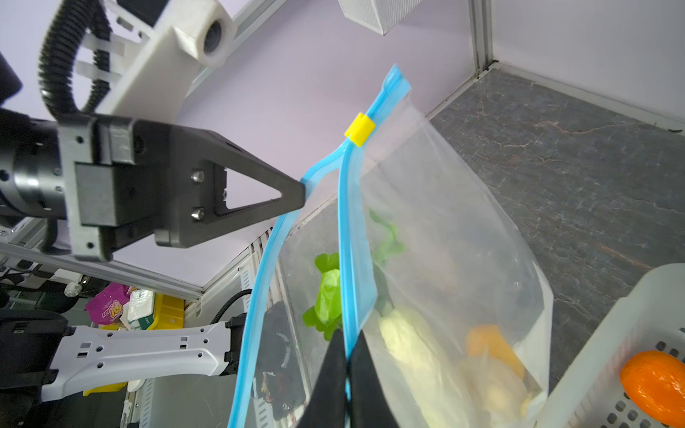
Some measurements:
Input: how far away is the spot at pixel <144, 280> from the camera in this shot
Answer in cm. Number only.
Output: 62.8
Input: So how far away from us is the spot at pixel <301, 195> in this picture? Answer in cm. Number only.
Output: 16.0
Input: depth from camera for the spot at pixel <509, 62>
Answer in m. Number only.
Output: 0.578
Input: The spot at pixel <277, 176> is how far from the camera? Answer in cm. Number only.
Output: 15.5
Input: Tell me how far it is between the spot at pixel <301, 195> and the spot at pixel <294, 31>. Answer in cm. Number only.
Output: 41.4
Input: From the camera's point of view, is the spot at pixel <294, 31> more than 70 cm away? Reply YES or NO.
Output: NO
